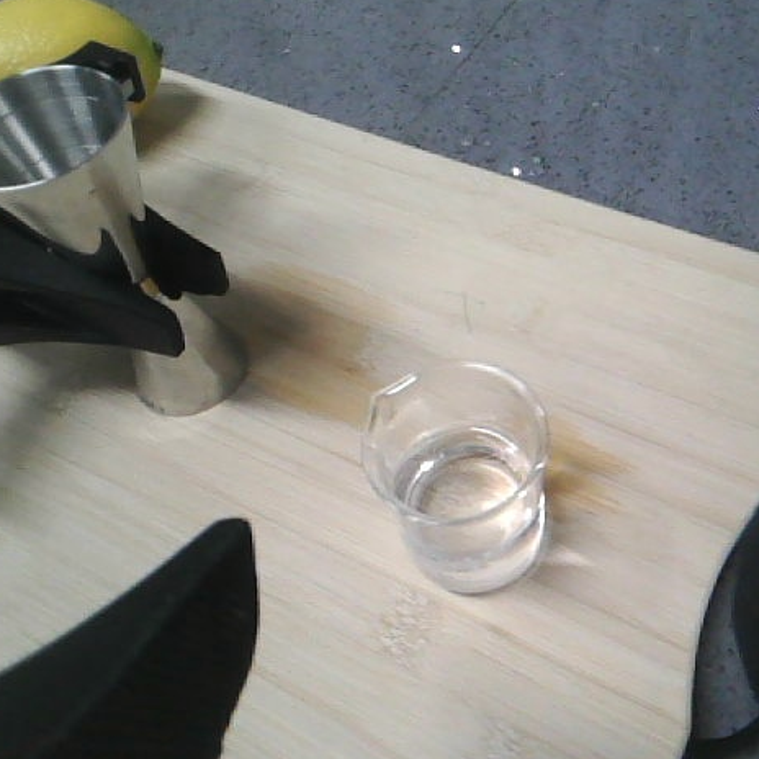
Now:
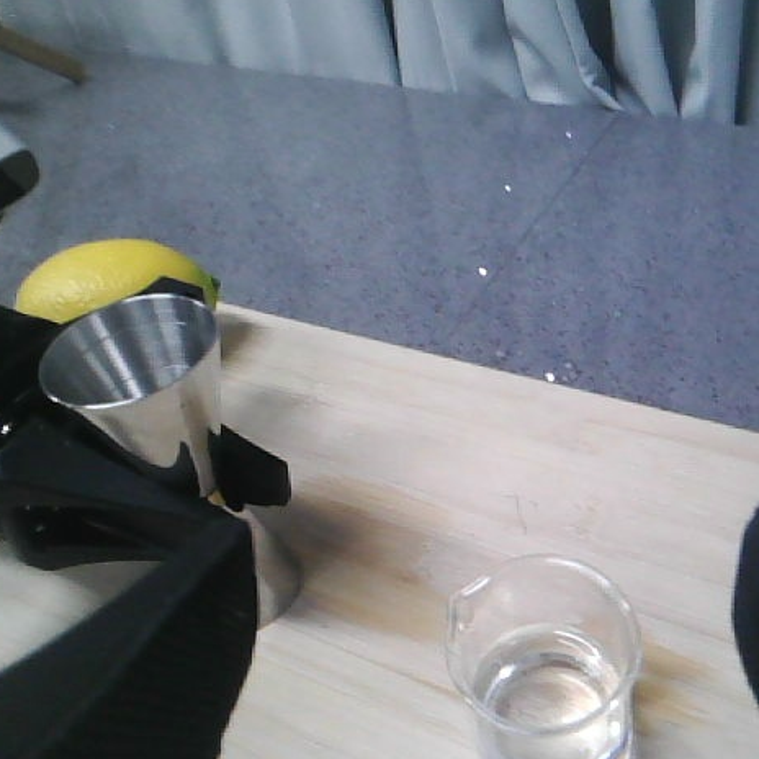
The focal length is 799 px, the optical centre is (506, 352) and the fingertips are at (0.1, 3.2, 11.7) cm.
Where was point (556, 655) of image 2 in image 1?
[479, 448]
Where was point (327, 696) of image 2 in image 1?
[268, 473]
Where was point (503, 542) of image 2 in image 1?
[446, 339]
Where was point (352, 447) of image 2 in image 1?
[301, 235]
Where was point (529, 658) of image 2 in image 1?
[452, 450]
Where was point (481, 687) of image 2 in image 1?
[404, 479]
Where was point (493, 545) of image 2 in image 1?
[436, 341]
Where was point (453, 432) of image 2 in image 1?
[406, 226]
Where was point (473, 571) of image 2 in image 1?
[415, 365]
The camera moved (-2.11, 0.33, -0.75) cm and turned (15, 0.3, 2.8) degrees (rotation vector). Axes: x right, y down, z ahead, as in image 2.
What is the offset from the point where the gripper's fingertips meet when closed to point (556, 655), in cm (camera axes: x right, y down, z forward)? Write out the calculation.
In image 1: (479, 448)
Lens distortion: small
Corrected for the turn = (479, 448) rotated by (-15, -0.3, -2.8) degrees = (483, 674)
Disparity in x = 483 - 556 = -73 px
Pixels from centre = 483 - 506 = -23 px
Depth = (focal length * move right - pixels from centre * move ahead) / disparity = (799 * (-2.11) - (-23) * (-0.75)) / (-73) = (-1685.89 - 17.25) / (-73) = -1703.14 / (-73) = 23.3 cm
Right of the camera = (x - centre x) * depth / focal length = (556 - 506) * 23.3 / 799 = 1.5 cm
Down from the camera = (y - centre y) * depth / focal length = (655 - 352) * 23.3 / 799 = 8.8 cm
Offset = (right, down, depth) - fingertips = (1.5, 8.8, 23.3) - (0.1, 3.2, 11.7) = (1.4, 5.6, 11.6) cm
Would the fingertips close on that exact spot? no
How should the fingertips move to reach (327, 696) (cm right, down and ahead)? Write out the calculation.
In image 1: (268, 473)
Lens distortion: small
Corrected for the turn = (268, 473) rotated by (-15, -0.3, -2.8) degrees = (256, 715)
Disparity in x = 256 - 327 = -71 px
Pixels from centre = 256 - 506 = -250 px
Depth = (focal length * move right - pixels from centre * move ahead) / disparity = (799 * (-2.11) - (-250) * (-0.75)) / (-71) = (-1685.89 - 187.5) / (-71) = -1873.39 / (-71) = 26.4 cm
Right of the camera = (x - centre x) * depth / focal length = (327 - 506) * 26.4 / 799 = -5.9 cm
Down from the camera = (y - centre y) * depth / focal length = (696 - 352) * 26.4 / 799 = 11.4 cm
Offset = (right, down, depth) - fingertips = (-5.9, 11.4, 26.4) - (0.1, 3.2, 11.7) = (-6.0, 8.2, 14.7) cm
Would the fingertips close on that exact spot? no
